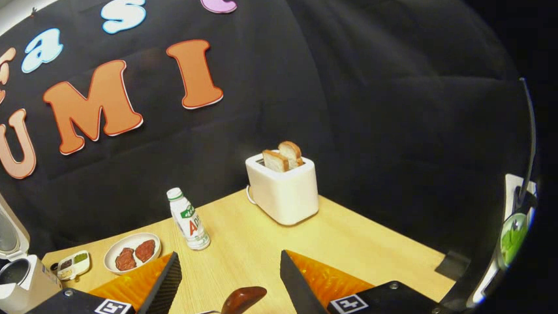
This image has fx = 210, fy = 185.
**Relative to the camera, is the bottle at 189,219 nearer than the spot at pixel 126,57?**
yes

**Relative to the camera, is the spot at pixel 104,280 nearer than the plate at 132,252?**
yes

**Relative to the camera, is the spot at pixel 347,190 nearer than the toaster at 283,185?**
no

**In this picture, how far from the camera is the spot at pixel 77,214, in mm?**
It's about 518mm away.

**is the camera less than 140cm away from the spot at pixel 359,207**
yes

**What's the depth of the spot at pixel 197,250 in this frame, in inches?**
It's 17.2in away.

